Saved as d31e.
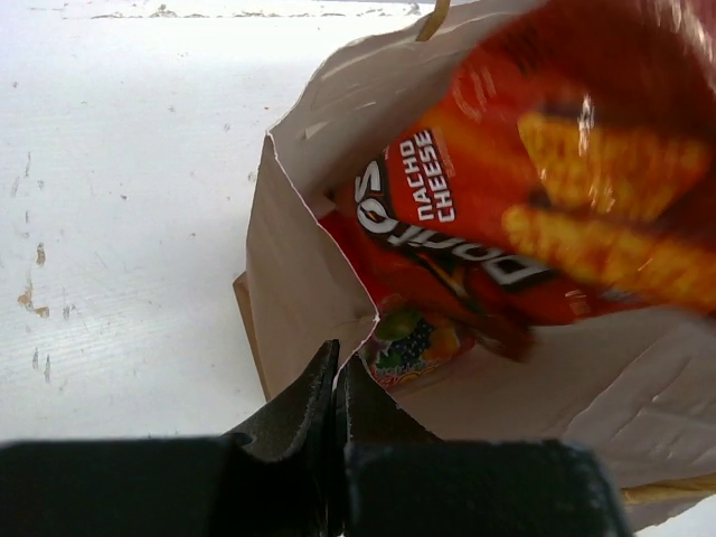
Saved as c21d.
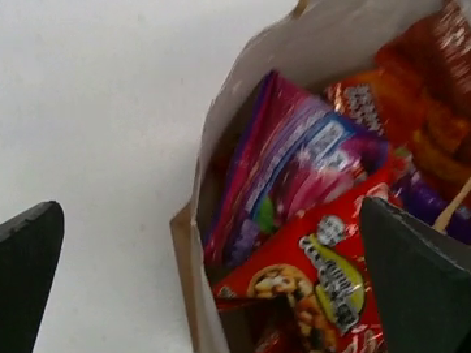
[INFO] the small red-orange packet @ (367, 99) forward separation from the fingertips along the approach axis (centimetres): 14.5
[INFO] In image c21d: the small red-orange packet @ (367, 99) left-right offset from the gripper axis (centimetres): 9.0 right
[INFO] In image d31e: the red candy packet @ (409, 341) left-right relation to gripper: right
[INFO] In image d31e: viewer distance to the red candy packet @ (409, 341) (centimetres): 31.4
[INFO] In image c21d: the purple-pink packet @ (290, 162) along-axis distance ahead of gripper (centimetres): 10.5
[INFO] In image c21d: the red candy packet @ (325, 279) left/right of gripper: right
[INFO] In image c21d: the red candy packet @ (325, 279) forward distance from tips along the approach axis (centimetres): 3.2
